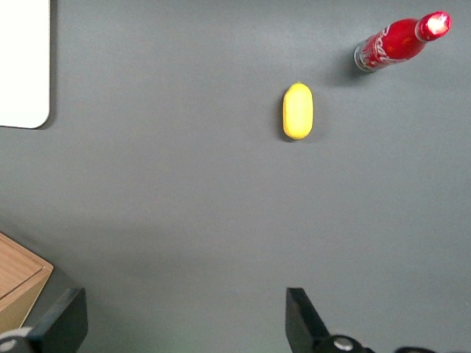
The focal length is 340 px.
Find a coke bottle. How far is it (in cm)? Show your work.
Pixel: (395, 43)
Edges: (392, 23), (413, 57)
Size in the image = √((413 - 392)² + (57 - 23)²) = 40 px
Actual size ≈ 5.1 cm
Distance from the camera = focal length × actual size / size in the image = 340 × 5.1 / 40 = 43.3 cm
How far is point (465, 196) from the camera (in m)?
0.568
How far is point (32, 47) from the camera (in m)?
0.566
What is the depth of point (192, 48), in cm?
55.4
